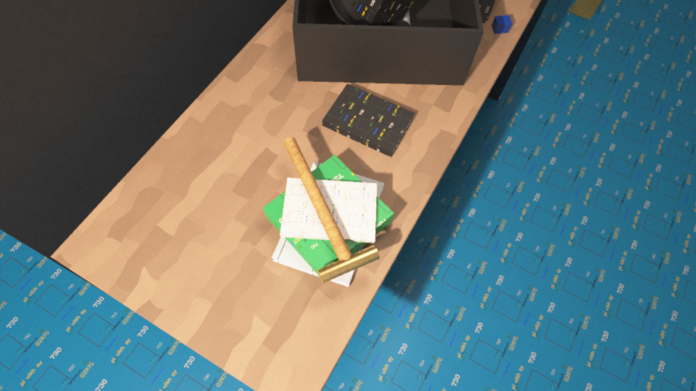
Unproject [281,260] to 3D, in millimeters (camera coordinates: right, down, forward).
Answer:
(-128, 125, 902)

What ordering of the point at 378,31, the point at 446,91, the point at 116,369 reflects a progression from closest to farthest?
the point at 378,31
the point at 446,91
the point at 116,369

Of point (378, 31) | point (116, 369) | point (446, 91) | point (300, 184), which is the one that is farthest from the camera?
point (116, 369)

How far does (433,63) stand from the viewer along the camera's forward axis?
106.5cm

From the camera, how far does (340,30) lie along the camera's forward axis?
0.981m

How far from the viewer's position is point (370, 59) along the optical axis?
1055 mm

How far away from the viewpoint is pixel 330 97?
1105 millimetres

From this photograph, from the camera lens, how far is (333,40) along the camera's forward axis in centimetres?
100.6

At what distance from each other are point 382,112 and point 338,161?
0.187m

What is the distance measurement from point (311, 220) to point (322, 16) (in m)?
0.612

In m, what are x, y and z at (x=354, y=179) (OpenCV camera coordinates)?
(0.012, -0.032, 0.938)

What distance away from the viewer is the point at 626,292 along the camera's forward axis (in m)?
1.694

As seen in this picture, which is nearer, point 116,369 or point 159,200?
point 159,200

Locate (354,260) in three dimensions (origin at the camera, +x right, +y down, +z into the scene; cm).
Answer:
(1.1, 11.4, 82.2)

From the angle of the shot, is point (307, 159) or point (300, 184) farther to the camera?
point (307, 159)

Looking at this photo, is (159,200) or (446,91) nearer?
(159,200)

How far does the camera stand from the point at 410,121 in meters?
1.070

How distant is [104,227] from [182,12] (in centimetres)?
56.3

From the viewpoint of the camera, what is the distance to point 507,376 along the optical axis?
5.092 feet

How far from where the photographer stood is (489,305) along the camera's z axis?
1.658 m

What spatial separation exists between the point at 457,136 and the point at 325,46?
1.173 ft

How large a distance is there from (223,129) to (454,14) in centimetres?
65.0

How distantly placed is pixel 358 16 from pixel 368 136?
12.76 inches
